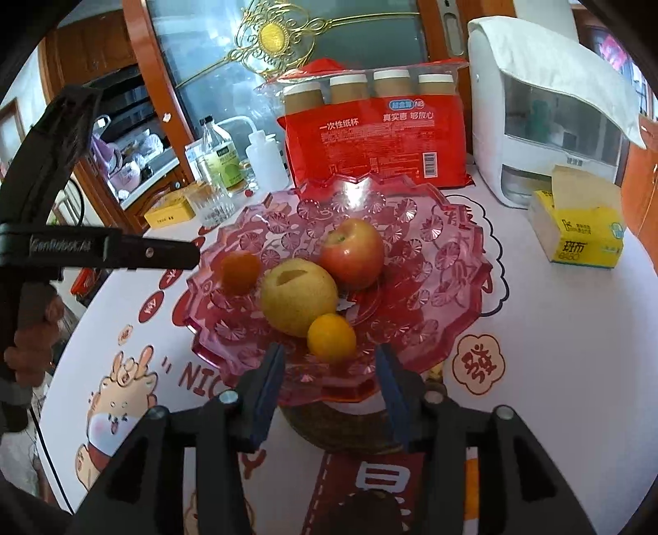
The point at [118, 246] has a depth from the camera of 8.3 centimeters.
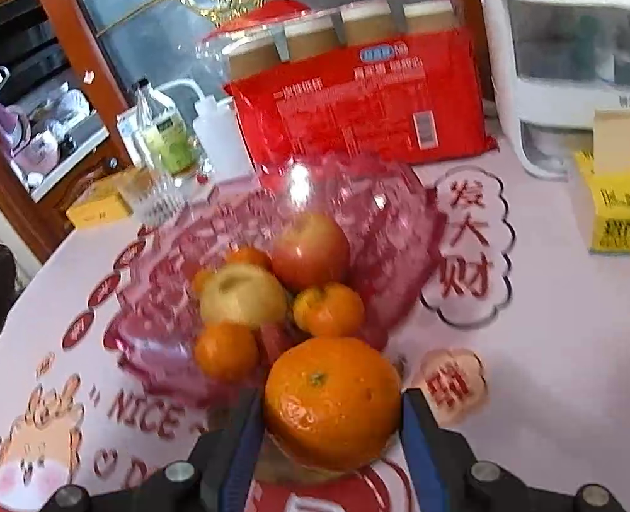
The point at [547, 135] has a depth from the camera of 31.5 centimeters.
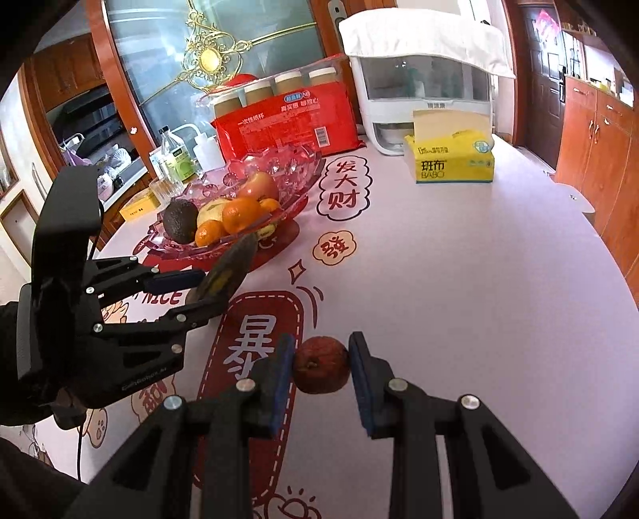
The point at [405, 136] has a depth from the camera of 35.0 centimeters.
